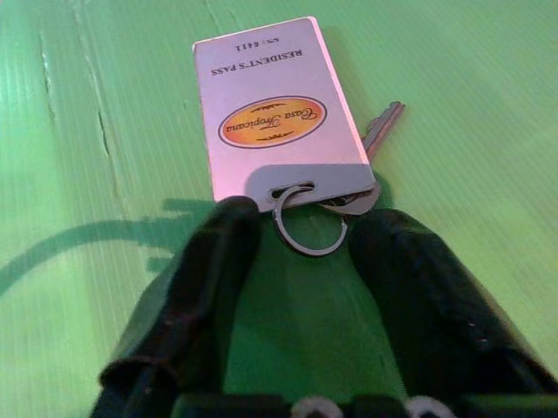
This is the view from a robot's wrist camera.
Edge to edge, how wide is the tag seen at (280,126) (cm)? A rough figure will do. I'd say 5 cm.
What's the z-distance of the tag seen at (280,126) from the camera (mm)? Roughly 119 mm from the viewpoint.
